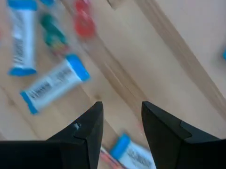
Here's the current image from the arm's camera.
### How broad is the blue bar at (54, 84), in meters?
That'd be about 0.030 meters.

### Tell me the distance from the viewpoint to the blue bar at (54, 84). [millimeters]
Estimated at 186 millimeters.

